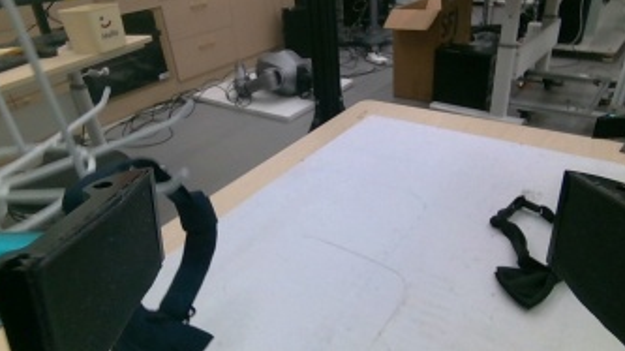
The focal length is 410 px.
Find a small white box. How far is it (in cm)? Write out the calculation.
Pixel: (91, 21)
Opposite edges: (68, 34), (120, 21)
Size in the image = √((120 - 68)² + (34 - 21)²) = 54 px
Physical size ≈ 17.9 cm
Depth = focal length × physical size / size in the image = 410 × 17.9 / 54 = 135.9 cm
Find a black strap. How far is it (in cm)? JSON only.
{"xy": [528, 280], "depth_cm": 35.6}
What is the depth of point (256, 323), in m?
0.36
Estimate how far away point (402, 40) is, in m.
2.32
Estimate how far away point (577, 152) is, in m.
0.57
